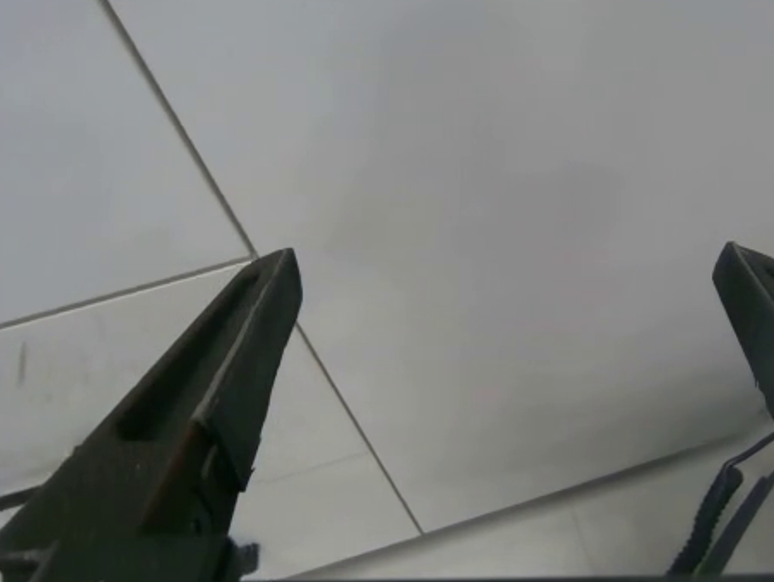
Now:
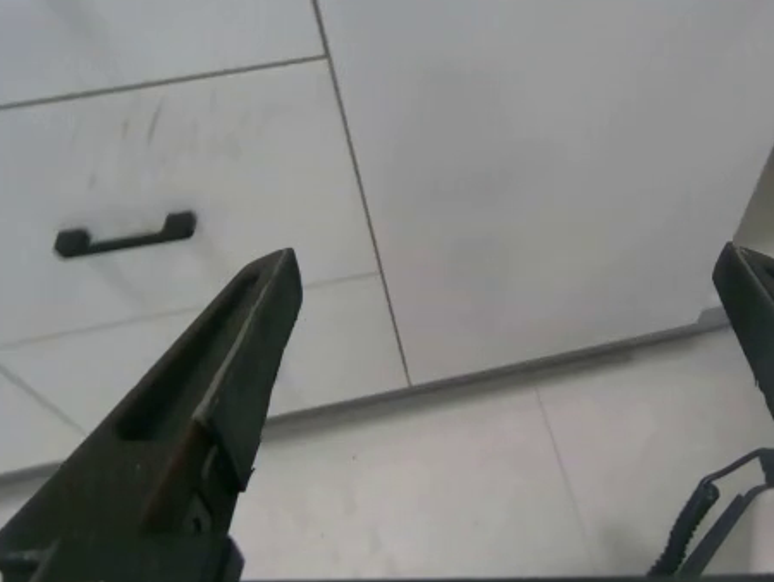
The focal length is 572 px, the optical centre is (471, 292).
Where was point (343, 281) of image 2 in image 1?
[321, 467]
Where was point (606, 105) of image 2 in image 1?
[654, 252]
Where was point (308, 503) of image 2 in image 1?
out of view
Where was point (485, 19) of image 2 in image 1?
[479, 183]
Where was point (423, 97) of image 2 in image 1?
[400, 281]
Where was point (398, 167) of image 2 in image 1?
[375, 356]
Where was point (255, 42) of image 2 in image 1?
[139, 257]
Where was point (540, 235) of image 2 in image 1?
[570, 387]
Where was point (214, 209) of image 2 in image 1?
hidden
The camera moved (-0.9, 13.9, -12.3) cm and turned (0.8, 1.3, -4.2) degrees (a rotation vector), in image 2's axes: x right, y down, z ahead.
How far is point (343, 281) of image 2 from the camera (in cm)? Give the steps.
Same point in image 1: (321, 467)
Lens distortion: small
Without the rotation = (321, 467) rotated by (-0.8, -1.3, 4.2) degrees = (293, 465)
Shift in y = 465 - 281 = 184 px
Pixels from centre = 465 - 292 = 173 px
Depth = (focal length * move down - pixels from centre * move ahead) / shift = (572 * 13.9 - 173 * (-12.3)) / 184 = (7950.8 - (-2127.9)) / 184 = 10078.7 / 184 = 54.8 cm
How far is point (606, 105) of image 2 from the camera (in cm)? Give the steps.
Same point in image 1: (654, 252)
Lens distortion: small
Without the rotation = (654, 252) rotated by (-0.8, -1.3, 4.2) degrees = (642, 273)
Shift in y = 273 - 105 = 168 px
Pixels from centre = 273 - 292 = -19 px
Depth = (focal length * move down - pixels from centre * move ahead) / shift = (572 * 13.9 - (-19) * (-12.3)) / 168 = (7950.8 - 233.7) / 168 = 7717.1 / 168 = 45.9 cm
